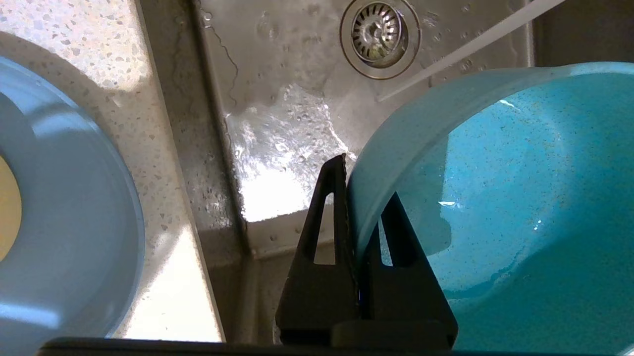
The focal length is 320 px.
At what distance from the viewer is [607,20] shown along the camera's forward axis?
0.39 meters

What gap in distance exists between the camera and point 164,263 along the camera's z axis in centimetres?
21.1

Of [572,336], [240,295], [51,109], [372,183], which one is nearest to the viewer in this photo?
[372,183]

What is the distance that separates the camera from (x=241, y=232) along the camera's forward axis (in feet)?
1.40

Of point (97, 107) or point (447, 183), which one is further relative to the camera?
point (97, 107)

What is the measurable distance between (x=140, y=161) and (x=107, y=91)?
4.4 centimetres

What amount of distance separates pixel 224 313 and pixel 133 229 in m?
0.11

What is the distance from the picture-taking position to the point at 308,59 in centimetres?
42.6

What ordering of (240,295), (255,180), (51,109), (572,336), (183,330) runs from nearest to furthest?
(572,336) → (51,109) → (183,330) → (240,295) → (255,180)

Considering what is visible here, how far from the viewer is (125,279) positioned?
7.20 inches

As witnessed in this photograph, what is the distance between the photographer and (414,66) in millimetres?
457

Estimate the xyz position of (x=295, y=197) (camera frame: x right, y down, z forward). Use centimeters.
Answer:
(-3.3, 1.9, 44.6)

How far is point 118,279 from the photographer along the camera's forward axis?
0.19m

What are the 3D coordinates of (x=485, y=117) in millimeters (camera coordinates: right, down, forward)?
(65, -26, 126)

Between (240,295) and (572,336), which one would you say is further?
(240,295)

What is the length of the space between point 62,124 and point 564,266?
0.25 meters

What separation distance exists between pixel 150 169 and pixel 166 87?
0.06 meters

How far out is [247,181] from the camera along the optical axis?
1.402ft

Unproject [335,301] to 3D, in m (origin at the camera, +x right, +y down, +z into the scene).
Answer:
(0.004, 0.027, 0.074)

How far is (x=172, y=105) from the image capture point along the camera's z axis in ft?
0.72

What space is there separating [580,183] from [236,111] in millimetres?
368

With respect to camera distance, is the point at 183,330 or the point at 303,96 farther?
the point at 303,96

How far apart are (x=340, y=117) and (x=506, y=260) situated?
332mm
